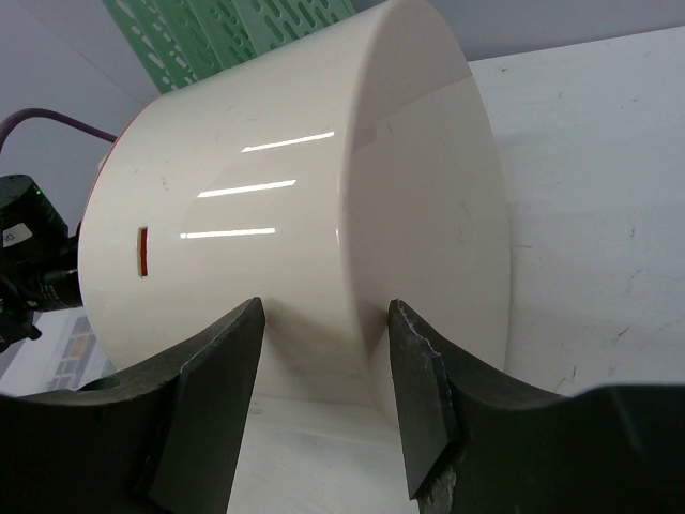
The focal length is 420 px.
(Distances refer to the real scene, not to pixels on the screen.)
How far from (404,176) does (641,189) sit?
0.255 meters

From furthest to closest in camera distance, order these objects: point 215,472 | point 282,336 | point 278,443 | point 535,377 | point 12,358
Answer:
point 12,358
point 278,443
point 535,377
point 282,336
point 215,472

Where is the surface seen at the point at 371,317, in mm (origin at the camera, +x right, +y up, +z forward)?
(10, -19, 148)

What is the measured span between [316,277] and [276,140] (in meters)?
0.053

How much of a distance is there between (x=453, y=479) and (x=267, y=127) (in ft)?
0.435

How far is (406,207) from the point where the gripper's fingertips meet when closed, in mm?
55

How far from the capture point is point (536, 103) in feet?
1.346

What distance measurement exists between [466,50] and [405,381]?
1.595 ft

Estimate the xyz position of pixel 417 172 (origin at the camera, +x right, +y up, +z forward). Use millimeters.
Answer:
(32, 39, 180)

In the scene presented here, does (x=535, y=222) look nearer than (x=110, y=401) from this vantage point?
No

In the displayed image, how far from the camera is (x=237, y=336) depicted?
0.372 feet

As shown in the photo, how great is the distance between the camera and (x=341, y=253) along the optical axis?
0.447 ft

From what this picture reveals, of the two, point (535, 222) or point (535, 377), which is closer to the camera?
point (535, 377)

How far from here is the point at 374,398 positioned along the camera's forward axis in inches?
6.11

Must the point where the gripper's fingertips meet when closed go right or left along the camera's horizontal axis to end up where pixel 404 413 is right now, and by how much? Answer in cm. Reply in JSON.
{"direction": "right", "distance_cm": 2.3}

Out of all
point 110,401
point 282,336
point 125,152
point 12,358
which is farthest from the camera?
point 12,358

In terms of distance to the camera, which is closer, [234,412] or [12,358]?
[234,412]

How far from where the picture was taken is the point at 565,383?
0.940ft

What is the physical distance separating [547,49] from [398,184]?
0.382 meters

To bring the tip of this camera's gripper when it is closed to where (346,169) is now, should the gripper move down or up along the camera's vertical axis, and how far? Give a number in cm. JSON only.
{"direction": "up", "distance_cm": 4.7}

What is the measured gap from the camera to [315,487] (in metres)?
0.349

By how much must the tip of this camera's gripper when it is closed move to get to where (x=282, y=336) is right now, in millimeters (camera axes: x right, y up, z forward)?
(-16, -11, 6)

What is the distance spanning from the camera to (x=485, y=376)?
0.082 metres

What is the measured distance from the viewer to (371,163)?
0.149 m

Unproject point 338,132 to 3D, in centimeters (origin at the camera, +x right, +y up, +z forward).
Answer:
(-0.1, 4.4, 14.0)

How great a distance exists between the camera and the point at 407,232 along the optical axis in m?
0.170

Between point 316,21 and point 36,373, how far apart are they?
0.726 m
